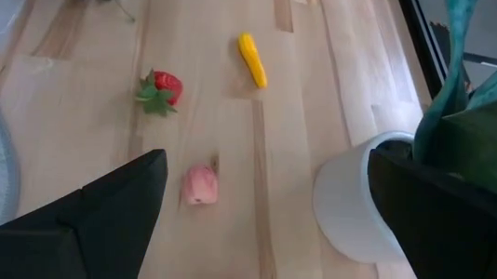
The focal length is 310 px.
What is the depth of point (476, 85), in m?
1.891
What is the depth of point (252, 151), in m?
0.278
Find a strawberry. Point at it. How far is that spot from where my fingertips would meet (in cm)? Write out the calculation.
Where the fingertips would meet: pixel (278, 162), depth ≈ 10.9 cm
Strawberry: pixel (161, 86), depth ≈ 24.7 cm
Forward = object depth - fingertip depth = 24.7 - 10.9 = 13.8 cm
Right of the fingertips ≈ -8.1 cm
Down from the fingertips ≈ -3.8 cm
Straight-line distance = √(forward² + right² + down²) = √(13.8² + (-8.1)² + (-3.8)²) = 16.4 cm
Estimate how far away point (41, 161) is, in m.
0.223
